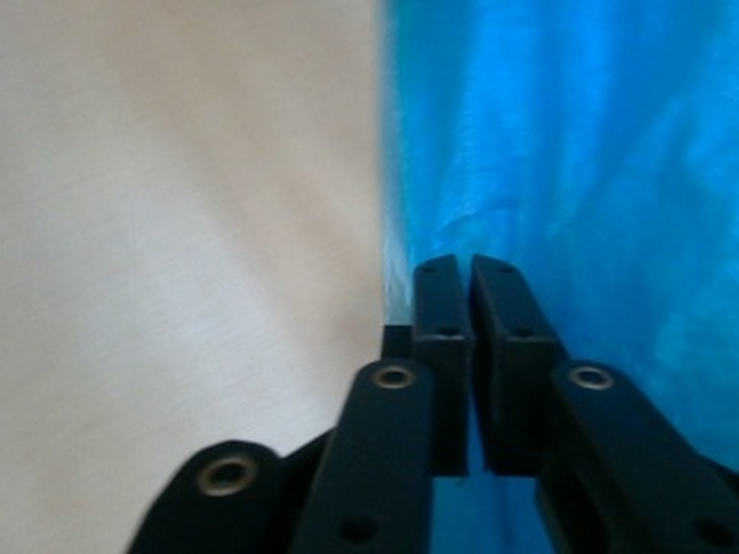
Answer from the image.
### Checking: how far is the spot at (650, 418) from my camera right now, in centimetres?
It's roughly 6.0 cm from the lens.

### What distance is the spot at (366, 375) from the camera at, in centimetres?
Approximately 7.5 cm.

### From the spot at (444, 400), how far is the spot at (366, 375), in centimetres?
About 1.4 cm.

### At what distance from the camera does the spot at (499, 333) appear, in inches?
Roughly 3.0 in from the viewpoint.

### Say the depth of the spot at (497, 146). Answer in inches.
The camera is 5.4 in from the spot at (497, 146).

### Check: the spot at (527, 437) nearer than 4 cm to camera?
No.

